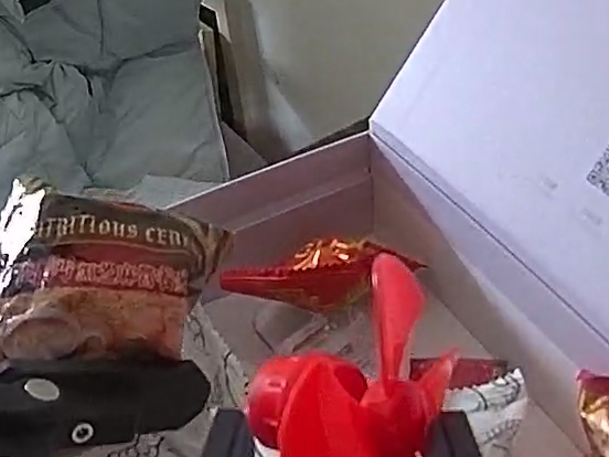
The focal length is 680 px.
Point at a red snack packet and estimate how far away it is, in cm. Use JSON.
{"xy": [321, 278], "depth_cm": 24.1}
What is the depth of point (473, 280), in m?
0.259
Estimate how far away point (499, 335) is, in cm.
25.4
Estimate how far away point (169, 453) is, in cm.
21.0
